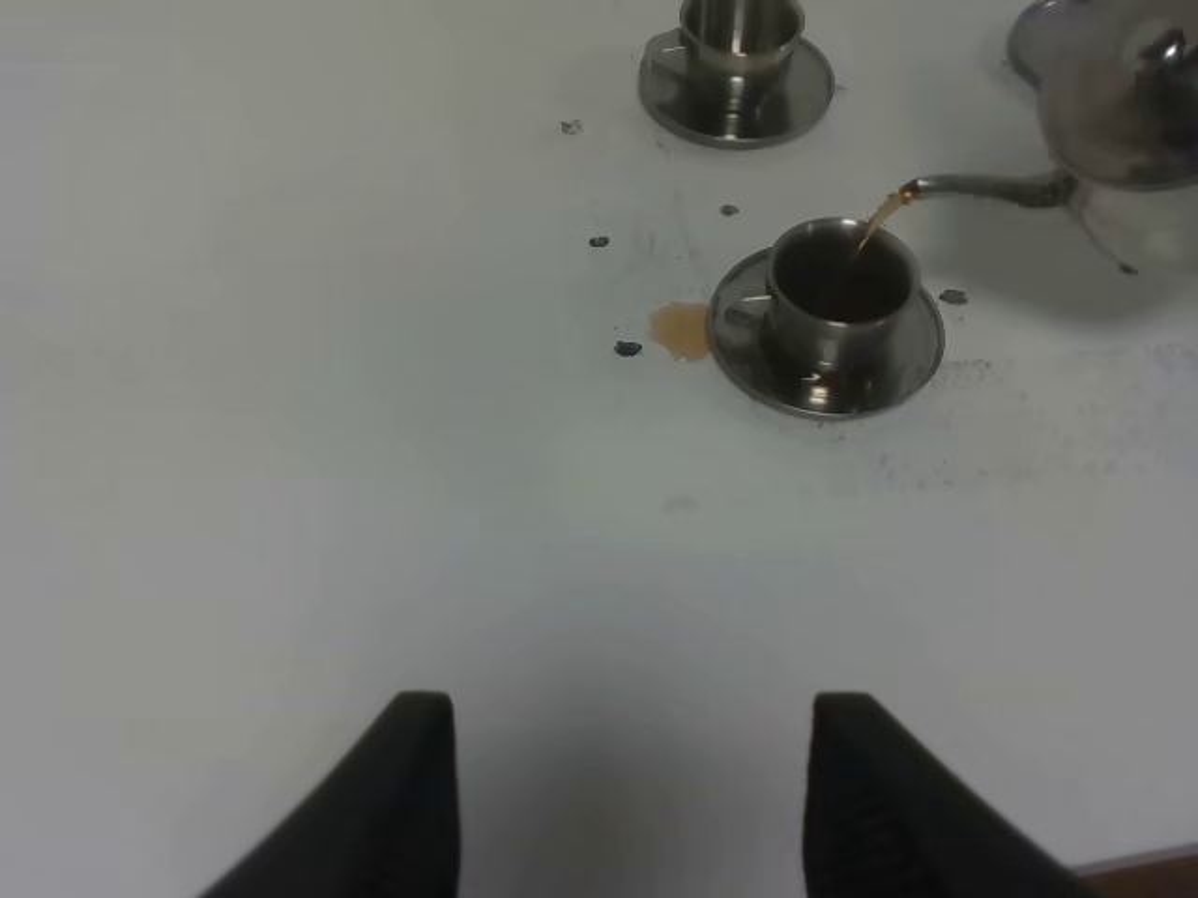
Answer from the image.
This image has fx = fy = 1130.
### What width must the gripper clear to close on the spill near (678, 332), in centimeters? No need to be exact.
My estimate is 2 centimeters.

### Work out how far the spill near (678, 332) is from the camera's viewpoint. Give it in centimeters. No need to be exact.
Estimated at 46 centimeters.

